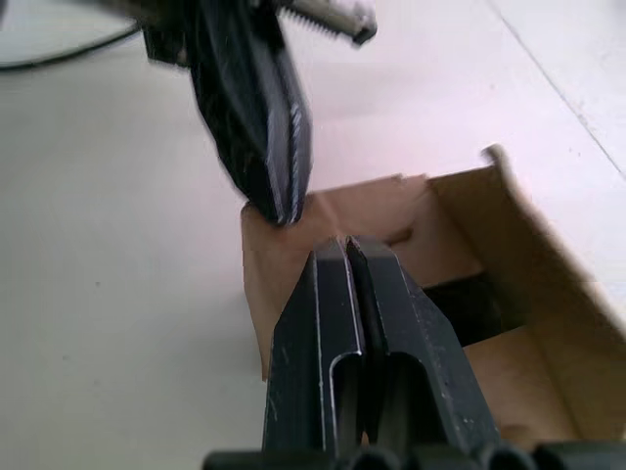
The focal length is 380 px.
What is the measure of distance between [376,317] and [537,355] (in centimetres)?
6.3

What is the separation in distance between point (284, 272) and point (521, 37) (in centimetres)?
32.5

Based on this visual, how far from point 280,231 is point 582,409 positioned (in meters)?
0.088

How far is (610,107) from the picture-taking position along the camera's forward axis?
0.280 meters

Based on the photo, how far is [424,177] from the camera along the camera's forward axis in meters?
0.136

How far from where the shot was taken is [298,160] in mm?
111

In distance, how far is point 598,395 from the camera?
8.7 centimetres

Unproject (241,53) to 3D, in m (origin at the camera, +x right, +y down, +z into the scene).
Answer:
(-0.021, -0.051, 0.108)

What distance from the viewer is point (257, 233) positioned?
0.110 m

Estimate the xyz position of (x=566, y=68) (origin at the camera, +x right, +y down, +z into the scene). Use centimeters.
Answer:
(20.1, -13.0, 29.9)

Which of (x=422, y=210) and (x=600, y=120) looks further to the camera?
(x=600, y=120)

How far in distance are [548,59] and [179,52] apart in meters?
0.301

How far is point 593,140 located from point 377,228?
23.0cm

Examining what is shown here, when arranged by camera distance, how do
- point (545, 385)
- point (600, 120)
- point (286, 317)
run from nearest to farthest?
point (286, 317) < point (545, 385) < point (600, 120)

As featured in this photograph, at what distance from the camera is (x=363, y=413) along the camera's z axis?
6.3cm

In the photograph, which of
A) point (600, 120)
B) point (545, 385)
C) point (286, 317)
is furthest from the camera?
point (600, 120)

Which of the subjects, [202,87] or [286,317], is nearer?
[286,317]

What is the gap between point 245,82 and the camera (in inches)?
4.24

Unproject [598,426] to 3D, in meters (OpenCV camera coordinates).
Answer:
(0.066, 0.045, 0.087)

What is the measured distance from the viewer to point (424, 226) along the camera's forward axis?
0.123m

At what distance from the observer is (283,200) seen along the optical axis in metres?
0.108
